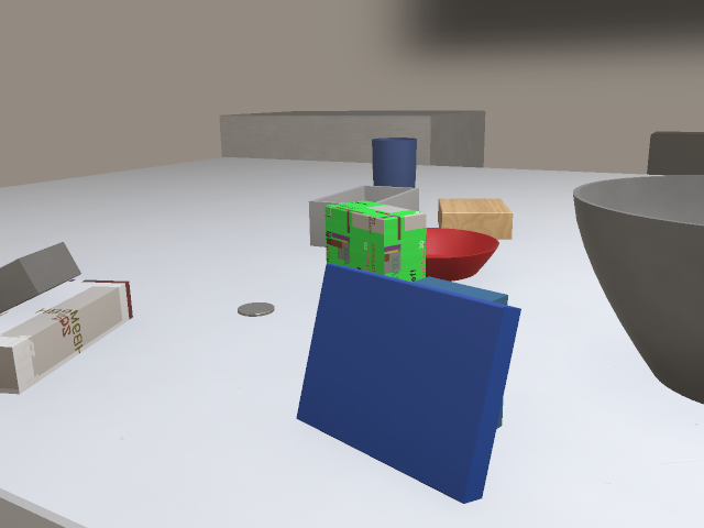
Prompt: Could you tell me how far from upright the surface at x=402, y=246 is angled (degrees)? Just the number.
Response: 0

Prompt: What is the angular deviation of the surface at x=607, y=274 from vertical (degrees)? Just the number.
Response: 24

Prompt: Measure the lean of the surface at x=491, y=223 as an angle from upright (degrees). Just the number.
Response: 0

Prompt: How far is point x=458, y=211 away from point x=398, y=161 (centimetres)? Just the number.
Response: 20.2

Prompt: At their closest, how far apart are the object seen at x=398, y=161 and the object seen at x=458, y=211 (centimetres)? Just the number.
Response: 11.4

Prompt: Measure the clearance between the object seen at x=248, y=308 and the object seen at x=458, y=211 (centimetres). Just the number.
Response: 25.5

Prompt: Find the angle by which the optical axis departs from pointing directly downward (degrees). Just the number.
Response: 75

